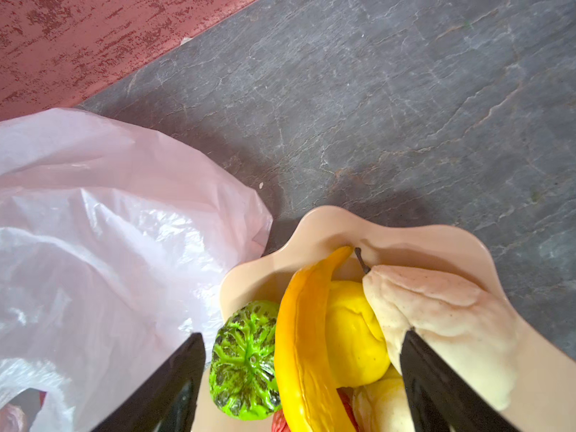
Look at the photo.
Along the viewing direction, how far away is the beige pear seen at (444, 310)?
13 cm
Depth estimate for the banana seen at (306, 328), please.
14 cm
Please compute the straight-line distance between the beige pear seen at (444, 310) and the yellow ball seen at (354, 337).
6 cm
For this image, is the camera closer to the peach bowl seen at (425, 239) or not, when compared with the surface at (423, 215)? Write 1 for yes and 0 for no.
1
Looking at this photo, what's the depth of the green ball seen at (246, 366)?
16 cm
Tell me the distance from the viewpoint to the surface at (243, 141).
32 cm
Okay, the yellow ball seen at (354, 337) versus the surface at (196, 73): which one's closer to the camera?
the yellow ball seen at (354, 337)
